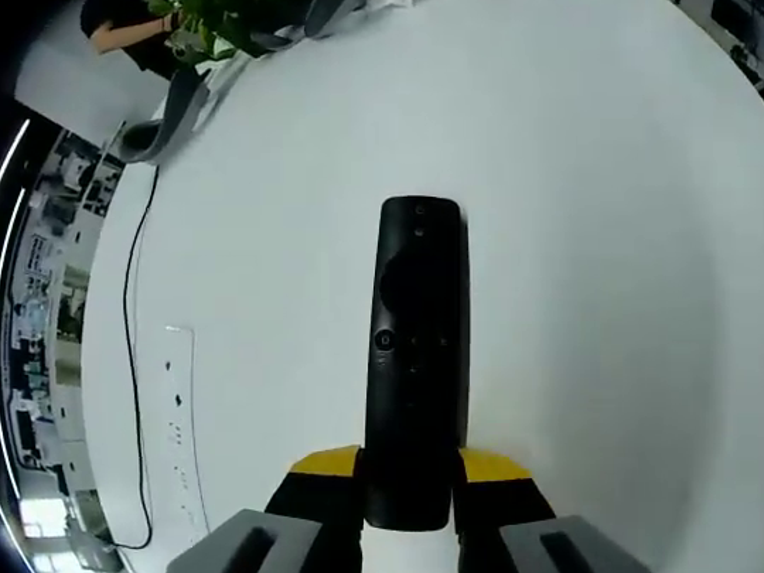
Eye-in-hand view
Side to side, the width of the long black remote control is about 38 millimetres.
From the lens, the long black remote control is about 117 millimetres away.
